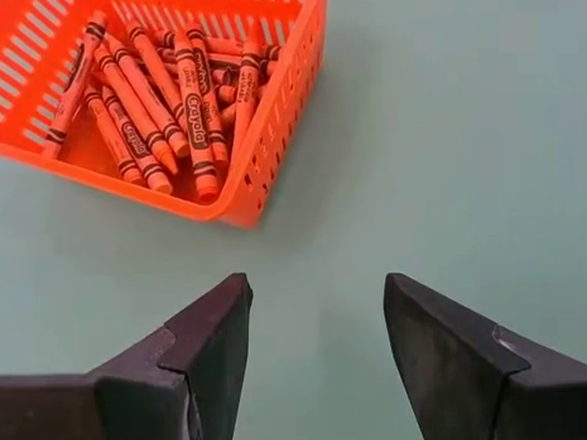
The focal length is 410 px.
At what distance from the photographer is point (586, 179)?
0.497ft

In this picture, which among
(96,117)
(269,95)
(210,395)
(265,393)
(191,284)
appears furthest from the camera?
(96,117)

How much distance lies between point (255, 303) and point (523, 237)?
103mm

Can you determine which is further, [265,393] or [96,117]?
[96,117]

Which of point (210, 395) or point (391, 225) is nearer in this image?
point (210, 395)

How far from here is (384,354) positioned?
0.482 ft

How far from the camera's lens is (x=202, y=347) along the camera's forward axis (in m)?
0.07

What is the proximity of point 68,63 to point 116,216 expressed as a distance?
0.09 metres

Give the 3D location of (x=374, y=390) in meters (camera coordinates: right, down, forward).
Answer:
(0.028, 0.060, 0.144)

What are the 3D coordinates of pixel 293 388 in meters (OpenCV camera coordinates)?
(0.000, 0.062, 0.150)

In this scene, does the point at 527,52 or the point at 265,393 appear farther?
the point at 527,52

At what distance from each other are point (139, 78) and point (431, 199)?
0.475ft

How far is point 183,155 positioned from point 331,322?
0.10 metres

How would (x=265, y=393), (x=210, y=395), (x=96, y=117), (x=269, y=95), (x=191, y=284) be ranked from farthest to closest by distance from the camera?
(x=96, y=117), (x=191, y=284), (x=265, y=393), (x=269, y=95), (x=210, y=395)

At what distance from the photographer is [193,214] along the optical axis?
122 mm

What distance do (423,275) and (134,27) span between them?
0.608 ft

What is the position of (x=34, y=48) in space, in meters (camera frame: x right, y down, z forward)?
(-0.126, -0.083, 0.193)

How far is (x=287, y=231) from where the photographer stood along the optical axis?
0.17 m

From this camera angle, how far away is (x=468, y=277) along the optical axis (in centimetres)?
14.9

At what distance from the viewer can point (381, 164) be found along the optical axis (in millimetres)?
171

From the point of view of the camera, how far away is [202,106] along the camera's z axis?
17.7 cm

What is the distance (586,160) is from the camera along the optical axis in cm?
15.4

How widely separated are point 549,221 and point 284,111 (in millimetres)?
104
